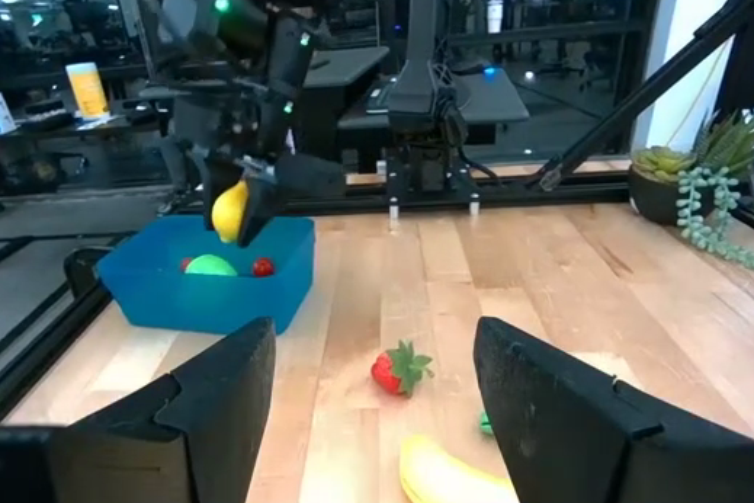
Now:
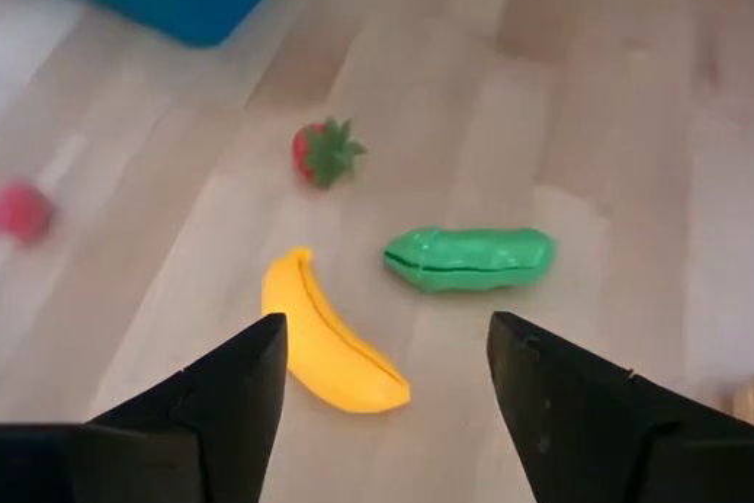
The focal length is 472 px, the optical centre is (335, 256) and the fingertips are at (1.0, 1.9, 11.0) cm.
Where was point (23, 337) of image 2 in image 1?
out of view
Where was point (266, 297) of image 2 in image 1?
[410, 469]
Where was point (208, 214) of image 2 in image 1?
[325, 438]
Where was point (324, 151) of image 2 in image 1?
[403, 365]
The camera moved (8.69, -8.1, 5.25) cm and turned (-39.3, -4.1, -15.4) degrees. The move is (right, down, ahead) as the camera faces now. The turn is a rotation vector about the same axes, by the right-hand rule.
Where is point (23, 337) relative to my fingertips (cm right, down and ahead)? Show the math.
Same point in image 1: out of view, so can't triangulate
Depth ≈ 23.2 cm
Right of the camera ≈ -15.5 cm
Down from the camera ≈ 4.1 cm
From the fingertips = (right, down, depth) - fingertips = (-15.5, 4.1, 23.2) - (1.0, 1.9, 11.0) = (-16.5, 2.2, 12.2) cm
Between the fingers? no
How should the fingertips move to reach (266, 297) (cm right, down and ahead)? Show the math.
Same point in image 1: (410, 469)
Lens distortion: small
Without the rotation = (410, 469) rotated by (39.3, 4.1, 15.4) degrees = (427, 150)
Disparity in x = 427 - 266 = 161 px
Pixels from centre = 427 - 335 = 92 px
Depth = (focal length * move right - pixels from centre * move ahead) / disparity = (472 * 8.69 - 92 * 5.25) / 161 = (4101.68 - 483) / 161 = 3618.68 / 161 = 22.5 cm
Right of the camera = (x - centre x) * depth / focal length = (266 - 335) * 22.5 / 472 = -3.3 cm
Down from the camera = (y - centre y) * depth / focal length = (297 - 256) * 22.5 / 472 = 2.0 cm
From the fingertips = (right, down, depth) - fingertips = (-3.3, 2.0, 22.5) - (1.0, 1.9, 11.0) = (-4.3, 0.1, 11.5) cm
Between the fingers? no
